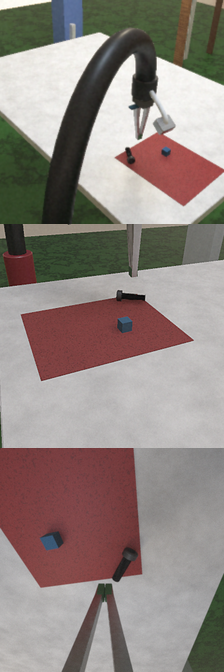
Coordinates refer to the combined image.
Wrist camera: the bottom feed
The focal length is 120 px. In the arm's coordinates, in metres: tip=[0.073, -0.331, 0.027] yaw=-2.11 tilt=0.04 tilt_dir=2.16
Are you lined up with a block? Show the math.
Block: pixel (52, 541)
Where the gripper would land: (108, 559)
Gap right in the picture ≈ -0.079 m
Gap up in the picture ≈ 0.042 m
Picture right, in the arm's axes = (cos(yaw), sin(yaw)) = (cos(-2.11), sin(-2.11)) = (-0.513, -0.858)
Picture up, in the arm's axes = (-sin(yaw), cos(yaw)) = (0.858, -0.513)
Move = gap right × picture right + gap up × picture up = -0.079 × (-0.513, -0.858) + 0.042 × (0.858, -0.513) = (0.077, 0.046) m
Goal = tip + move = (0.073, -0.331) + (0.077, 0.046) = (0.150, -0.285) m
Length of the move = √(0.077² + 0.046²) = 0.090 m
Lined up (within 0.02 m)? 0.090 ≥ 0.02, so no
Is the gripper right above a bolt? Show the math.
Bolt: pixel (125, 563)
Where the gripper would land: (108, 559)
Gap right in the picture ≈ 0.028 m
Gap up in the picture ≈ 0.003 m
Picture right, in the arm's axes = (cos(yaw), sin(yaw)) = (cos(-2.11), sin(-2.11)) = (-0.513, -0.858)
Picture up, in the arm's axes = (-sin(yaw), cos(yaw)) = (0.858, -0.513)
Move = gap right × picture right + gap up × picture up = 0.028 × (-0.513, -0.858) + 0.003 × (0.858, -0.513) = (-0.012, -0.026) m
Goal = tip + move = (0.073, -0.331) + (-0.012, -0.026) = (0.061, -0.357) m
Length of the move = √((-0.012)² + (-0.026)²) = 0.029 m
Lined up (within 0.02 m)? 0.029 ≥ 0.02, so no
